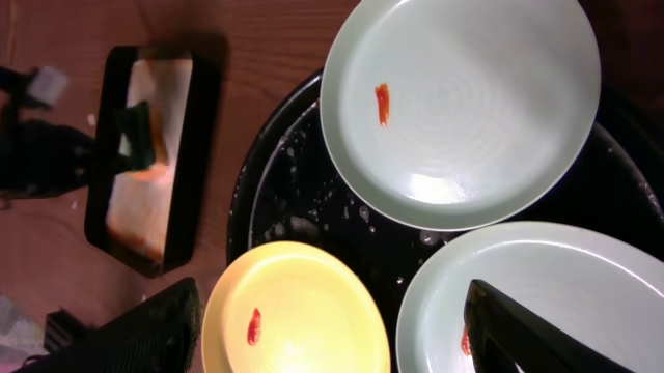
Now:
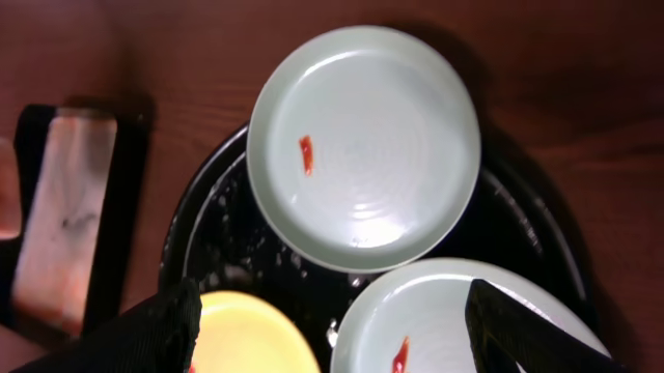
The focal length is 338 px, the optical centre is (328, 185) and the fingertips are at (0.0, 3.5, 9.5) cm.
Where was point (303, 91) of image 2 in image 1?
[384, 33]
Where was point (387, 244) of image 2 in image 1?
[466, 203]
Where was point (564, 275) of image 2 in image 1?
out of view
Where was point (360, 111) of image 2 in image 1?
[447, 54]
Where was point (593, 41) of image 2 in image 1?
out of view
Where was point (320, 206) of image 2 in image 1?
[393, 159]
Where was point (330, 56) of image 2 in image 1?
out of view
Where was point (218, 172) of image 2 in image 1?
[287, 123]
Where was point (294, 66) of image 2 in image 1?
[376, 4]
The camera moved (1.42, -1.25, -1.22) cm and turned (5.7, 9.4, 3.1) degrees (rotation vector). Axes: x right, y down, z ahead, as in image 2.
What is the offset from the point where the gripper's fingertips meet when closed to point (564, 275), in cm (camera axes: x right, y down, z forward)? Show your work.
Match in image 1: out of view, so can't triangulate
Depth by eye ≈ 21.9 cm
Right of the camera ≈ 15.5 cm
Down from the camera ≈ 5.9 cm
Offset = (right, down, depth) − fingertips = (15.5, 5.9, 21.9) − (0.0, 3.5, 9.5) = (15.5, 2.4, 12.4) cm
Between the fingers? no
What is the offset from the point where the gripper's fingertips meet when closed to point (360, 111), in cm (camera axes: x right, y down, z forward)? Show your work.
Match in image 1: (447, 54)
Lens distortion: small
With the camera's turn undone = (447, 54) rotated by (-5.7, -9.4, -3.1) degrees = (379, 91)
Disparity in y = 91 − 111 = -20 px
Pixels from centre = 91 − 185 = -94 px
Depth = (focal length × move down − pixels from centre × move ahead) ÷ disparity = (338 × (-1.25) − (-94) × (-1.22)) ÷ (-20) = (-422.5 − 114.68) ÷ (-20) = -537.18 ÷ (-20) = 26.9 cm
Right of the camera = (x − centre x) × depth ÷ focal length = (360 − 328) × 26.9 ÷ 338 = 2.5 cm
Down from the camera = (y − centre y) × depth ÷ focal length = (111 − 185) × 26.9 ÷ 338 = -5.9 cm
Offset = (right, down, depth) − fingertips = (2.5, -5.9, 26.9) − (0.0, 3.5, 9.5) = (2.5, -9.4, 17.4) cm
Between the fingers? no
